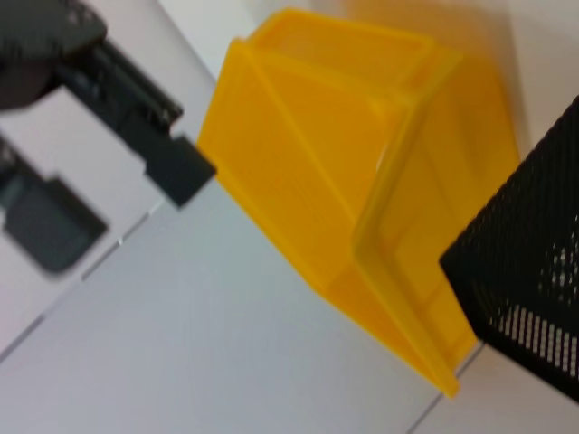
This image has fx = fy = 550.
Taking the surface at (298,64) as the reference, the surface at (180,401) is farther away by 0.225 meters.
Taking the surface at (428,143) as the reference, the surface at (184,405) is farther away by 0.257 meters.
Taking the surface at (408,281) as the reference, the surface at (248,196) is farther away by 0.083 meters.
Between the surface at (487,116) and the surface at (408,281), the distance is 0.089 meters.
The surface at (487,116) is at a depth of 0.269 meters.
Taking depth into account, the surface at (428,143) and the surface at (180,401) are 0.364 meters apart.
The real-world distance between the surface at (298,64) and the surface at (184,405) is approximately 0.344 meters.
